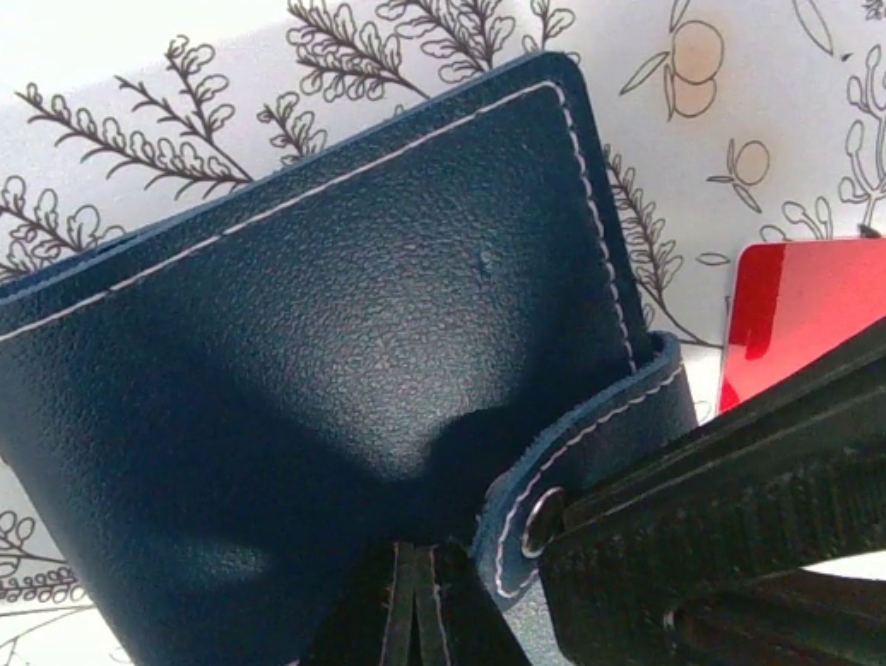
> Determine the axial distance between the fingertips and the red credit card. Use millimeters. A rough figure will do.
~46 millimetres
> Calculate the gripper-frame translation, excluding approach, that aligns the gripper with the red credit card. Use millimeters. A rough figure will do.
right by 69 millimetres, then up by 22 millimetres
